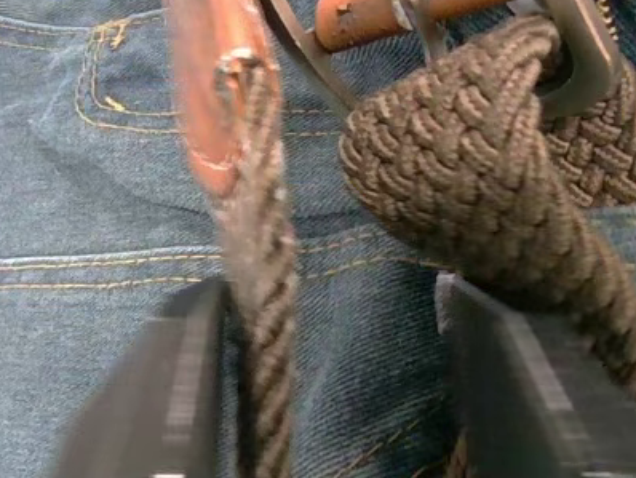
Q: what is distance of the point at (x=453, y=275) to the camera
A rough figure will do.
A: 9 cm
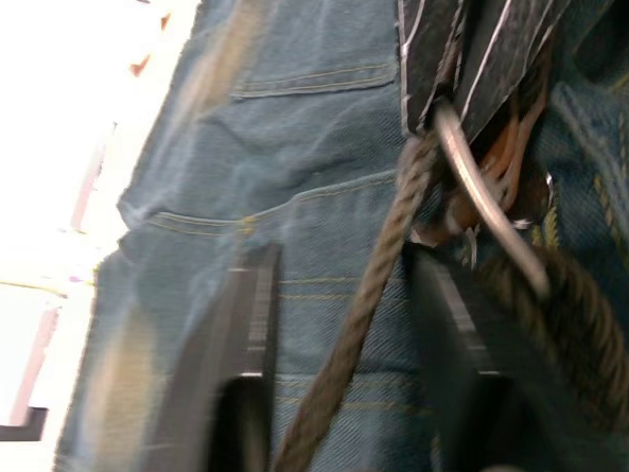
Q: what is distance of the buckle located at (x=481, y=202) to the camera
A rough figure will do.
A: 8 cm
